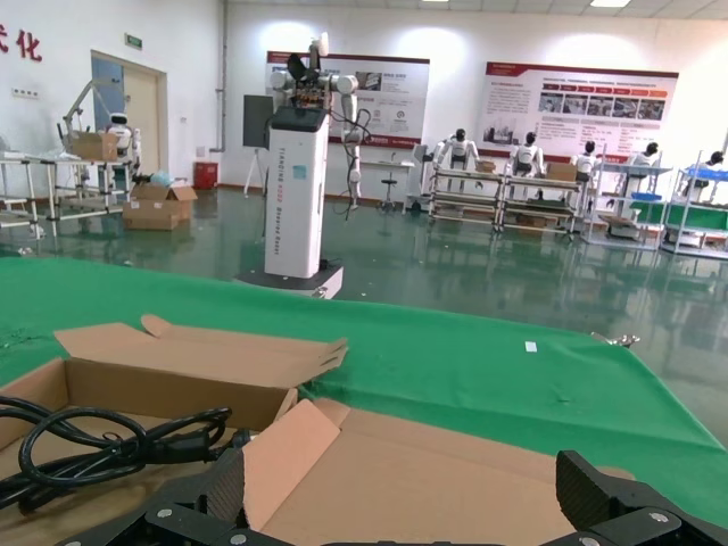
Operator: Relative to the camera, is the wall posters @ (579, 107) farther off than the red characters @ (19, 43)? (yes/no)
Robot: Yes.
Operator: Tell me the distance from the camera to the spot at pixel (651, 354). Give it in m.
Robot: 2.66
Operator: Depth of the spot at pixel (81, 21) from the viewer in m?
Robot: 4.88
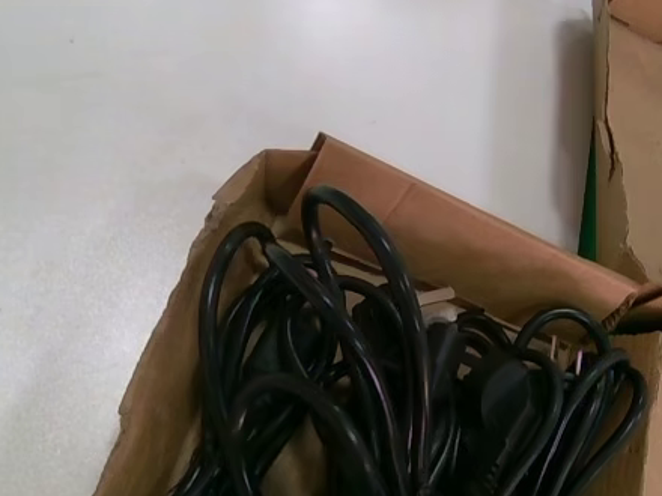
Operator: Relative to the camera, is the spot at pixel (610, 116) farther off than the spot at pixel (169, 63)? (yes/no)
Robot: Yes.
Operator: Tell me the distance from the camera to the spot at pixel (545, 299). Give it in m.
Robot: 0.29
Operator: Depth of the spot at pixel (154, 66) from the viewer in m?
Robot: 0.31
